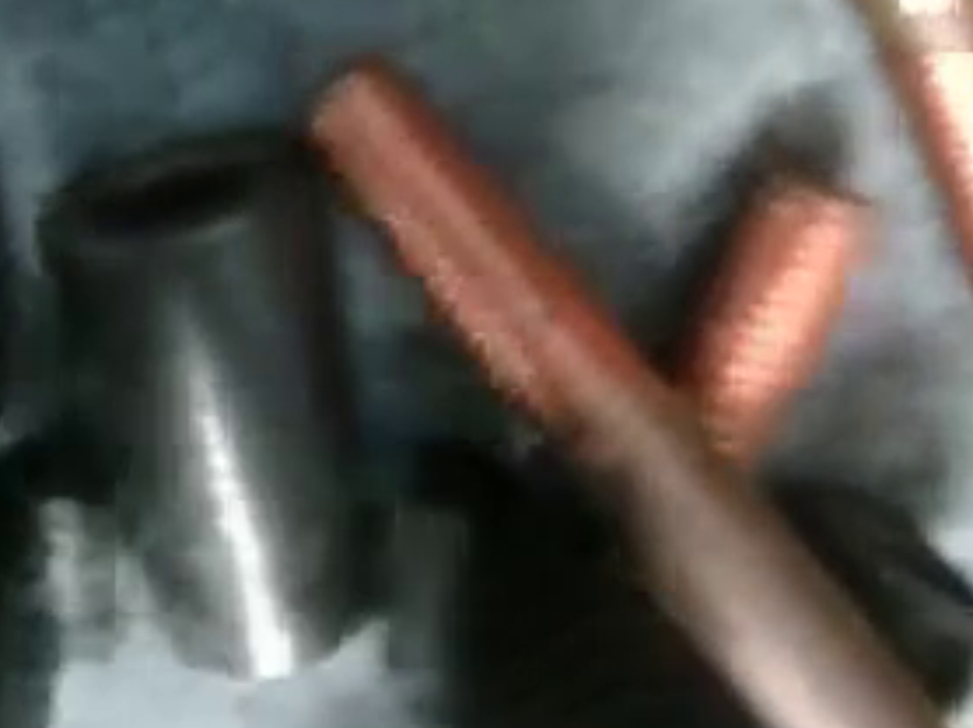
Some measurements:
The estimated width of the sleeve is 16 mm.
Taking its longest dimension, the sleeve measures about 35 mm.
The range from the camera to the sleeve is 98 mm.
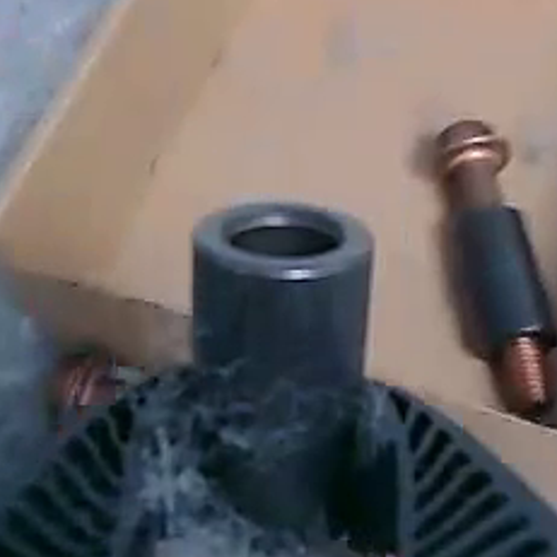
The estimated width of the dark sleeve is 18 mm.
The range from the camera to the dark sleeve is 103 mm.
